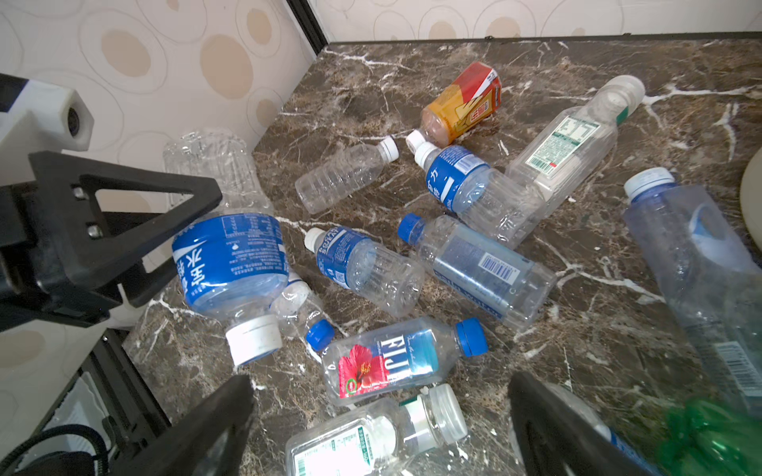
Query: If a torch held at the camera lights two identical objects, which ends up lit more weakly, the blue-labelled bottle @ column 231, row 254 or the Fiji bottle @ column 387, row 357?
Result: the Fiji bottle
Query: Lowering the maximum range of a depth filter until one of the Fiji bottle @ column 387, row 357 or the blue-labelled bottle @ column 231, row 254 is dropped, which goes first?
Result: the Fiji bottle
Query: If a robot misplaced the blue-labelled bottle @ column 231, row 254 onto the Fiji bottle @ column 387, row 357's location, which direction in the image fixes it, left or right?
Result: left
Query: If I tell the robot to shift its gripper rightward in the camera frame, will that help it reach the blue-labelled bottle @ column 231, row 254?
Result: no
